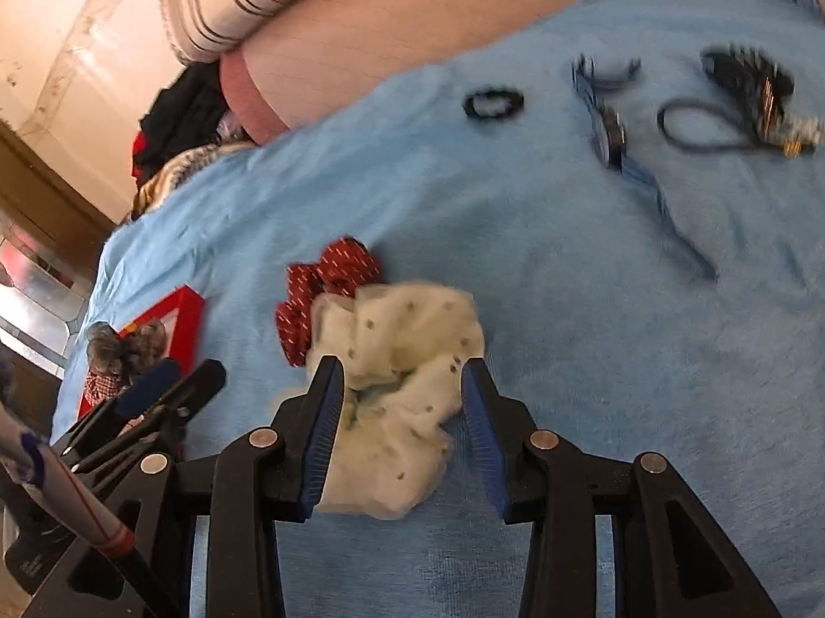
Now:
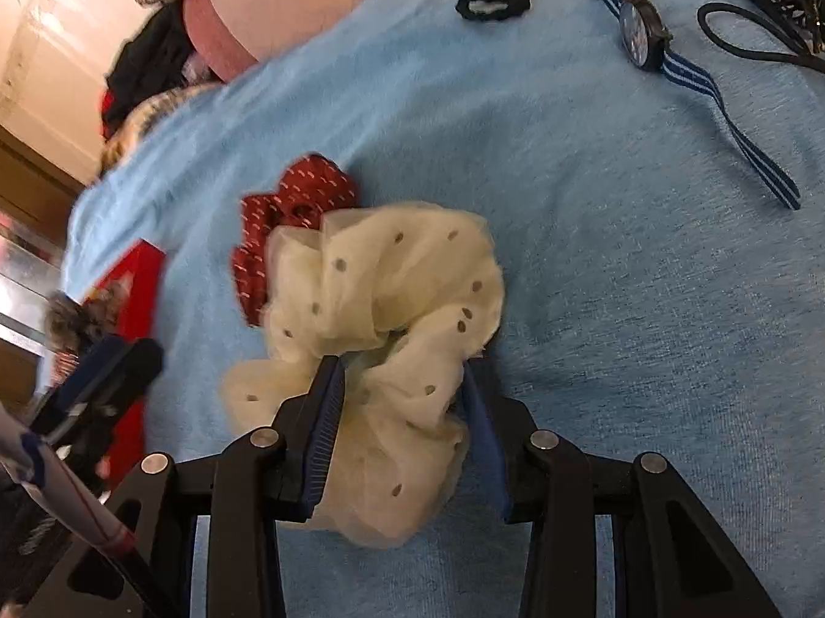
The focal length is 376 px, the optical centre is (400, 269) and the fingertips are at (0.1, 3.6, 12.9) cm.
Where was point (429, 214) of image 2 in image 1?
[433, 290]
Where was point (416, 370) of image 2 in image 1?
[420, 396]
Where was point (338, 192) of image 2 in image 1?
[367, 269]
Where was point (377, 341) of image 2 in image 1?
[393, 377]
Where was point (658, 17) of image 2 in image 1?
[618, 126]
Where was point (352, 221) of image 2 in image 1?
[378, 293]
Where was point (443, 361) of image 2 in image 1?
[439, 391]
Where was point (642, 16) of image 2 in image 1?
[606, 127]
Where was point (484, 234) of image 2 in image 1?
[471, 305]
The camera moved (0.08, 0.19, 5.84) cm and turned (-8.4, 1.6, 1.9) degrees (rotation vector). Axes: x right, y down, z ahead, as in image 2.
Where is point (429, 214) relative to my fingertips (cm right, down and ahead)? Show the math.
Same point in image 1: (433, 290)
Lens distortion: small
With the camera's turn undone = (433, 290) rotated by (8.4, -1.6, -1.9) degrees = (422, 234)
Disparity in y = 234 − 214 = 20 px
Pixels from centre = 234 − 269 = -35 px
Depth = (focal length × move down − pixels from centre × move ahead) / disparity = (376 × 0.19 − (-35) × 5.84) / 20 = (71.44 − (-204.4)) / 20 = 275.84 / 20 = 13.8 cm
Right of the camera = (x − centre x) × depth / focal length = (429 − 400) × 13.8 / 376 = 1.1 cm
Down from the camera = (y − centre y) × depth / focal length = (214 − 269) × 13.8 / 376 = -2.0 cm
Offset = (right, down, depth) − fingertips = (1.1, -2.0, 13.8) − (0.1, 3.6, 12.9) = (1.0, -5.6, 0.9) cm
Is that point where the fingertips would close? no
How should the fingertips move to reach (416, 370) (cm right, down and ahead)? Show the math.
Same point in image 1: (420, 396)
Lens distortion: too large to triangulate
Depth by eye ≈ 10.8 cm
Right of the camera = (x − centre x) × depth / focal length = (416 − 400) × 10.8 / 376 = 0.5 cm
Down from the camera = (y − centre y) × depth / focal length = (370 − 269) × 10.8 / 376 = 2.9 cm
Offset = (right, down, depth) − fingertips = (0.5, 2.9, 10.8) − (0.1, 3.6, 12.9) = (0.4, -0.7, -2.1) cm
Is that point where the fingertips would close? maybe
